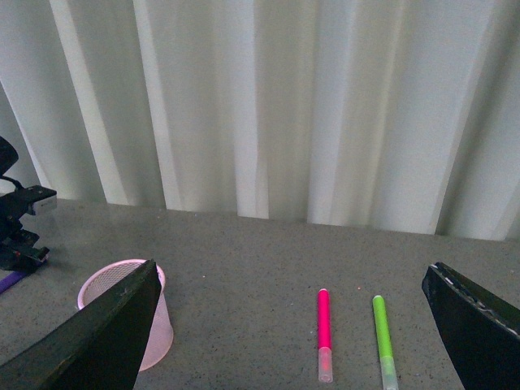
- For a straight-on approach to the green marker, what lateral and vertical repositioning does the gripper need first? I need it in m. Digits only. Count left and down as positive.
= -0.134, 0.278
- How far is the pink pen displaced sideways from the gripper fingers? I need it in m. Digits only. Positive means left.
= -0.077
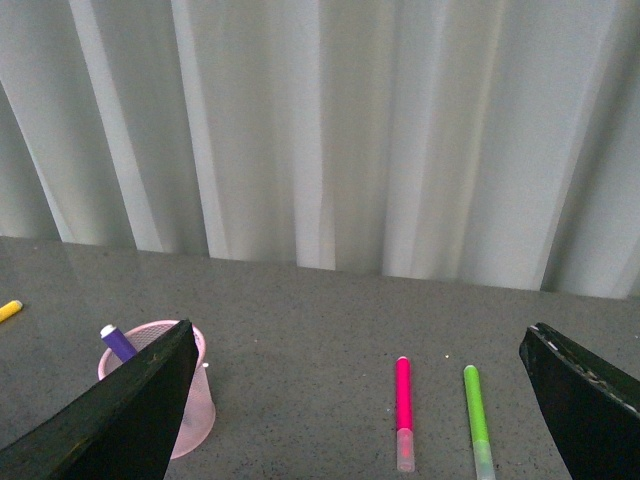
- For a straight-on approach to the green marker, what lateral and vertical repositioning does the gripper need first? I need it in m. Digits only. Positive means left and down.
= -0.147, 0.275
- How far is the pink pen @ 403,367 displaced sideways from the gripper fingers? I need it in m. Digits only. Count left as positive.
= -0.087
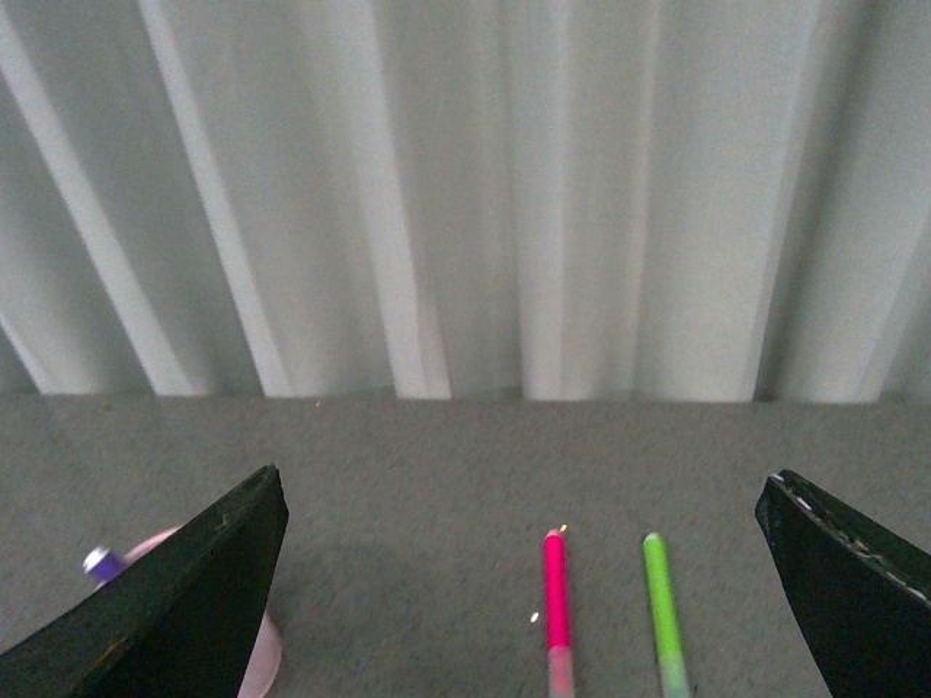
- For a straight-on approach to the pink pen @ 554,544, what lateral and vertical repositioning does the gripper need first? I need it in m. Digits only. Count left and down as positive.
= -0.061, 0.282
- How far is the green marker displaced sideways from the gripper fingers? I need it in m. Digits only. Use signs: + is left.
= -0.123
